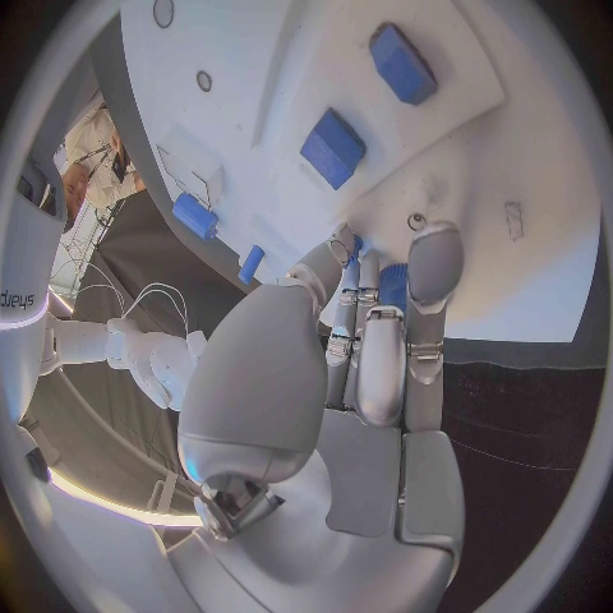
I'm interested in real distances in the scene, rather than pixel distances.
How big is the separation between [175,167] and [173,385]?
0.892 ft

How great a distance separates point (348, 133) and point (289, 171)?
5.0 centimetres

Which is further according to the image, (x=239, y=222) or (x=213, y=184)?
(x=239, y=222)

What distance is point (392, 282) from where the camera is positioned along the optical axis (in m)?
0.133

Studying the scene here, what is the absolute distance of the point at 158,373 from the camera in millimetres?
224

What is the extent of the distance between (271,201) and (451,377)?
72.5 cm

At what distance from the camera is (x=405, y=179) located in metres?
0.070

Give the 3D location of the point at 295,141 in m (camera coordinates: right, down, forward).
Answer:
(-0.007, -0.074, 0.078)

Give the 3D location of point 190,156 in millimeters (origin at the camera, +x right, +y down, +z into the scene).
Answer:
(-103, -107, 107)

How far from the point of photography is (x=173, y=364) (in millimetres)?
243

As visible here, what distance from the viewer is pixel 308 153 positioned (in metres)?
0.061

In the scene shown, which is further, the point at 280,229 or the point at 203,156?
the point at 280,229

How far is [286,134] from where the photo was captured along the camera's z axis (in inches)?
3.04

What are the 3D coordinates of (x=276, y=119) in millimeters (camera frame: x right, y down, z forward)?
(-18, -83, 72)

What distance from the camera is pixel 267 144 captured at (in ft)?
0.288

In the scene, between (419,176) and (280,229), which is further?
(280,229)

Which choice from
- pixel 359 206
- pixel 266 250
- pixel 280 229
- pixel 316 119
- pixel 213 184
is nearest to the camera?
pixel 316 119

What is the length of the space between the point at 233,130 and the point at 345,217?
0.300ft

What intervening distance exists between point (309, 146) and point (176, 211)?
223 millimetres

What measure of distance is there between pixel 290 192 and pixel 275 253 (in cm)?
9.5

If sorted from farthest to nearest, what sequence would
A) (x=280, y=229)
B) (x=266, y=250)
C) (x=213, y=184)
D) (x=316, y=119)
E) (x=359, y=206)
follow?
(x=266, y=250)
(x=280, y=229)
(x=213, y=184)
(x=359, y=206)
(x=316, y=119)

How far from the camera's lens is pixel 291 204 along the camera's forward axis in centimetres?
12.8

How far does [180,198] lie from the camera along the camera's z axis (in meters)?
0.178
